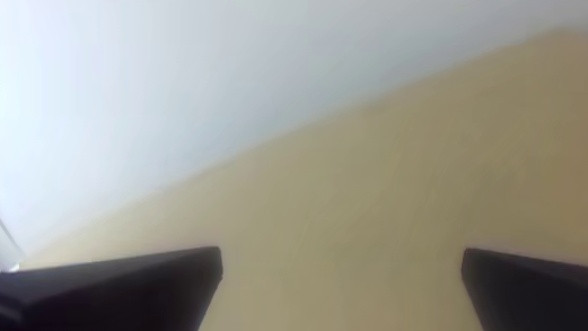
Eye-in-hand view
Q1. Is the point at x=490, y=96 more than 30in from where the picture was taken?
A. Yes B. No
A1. B

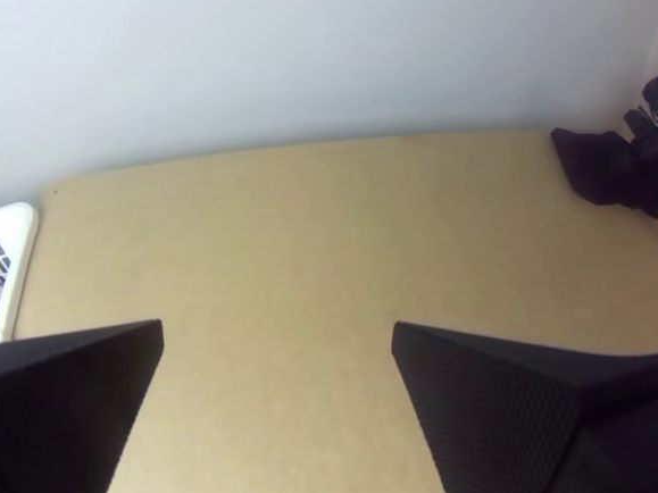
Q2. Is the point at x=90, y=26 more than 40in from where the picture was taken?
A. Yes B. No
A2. B

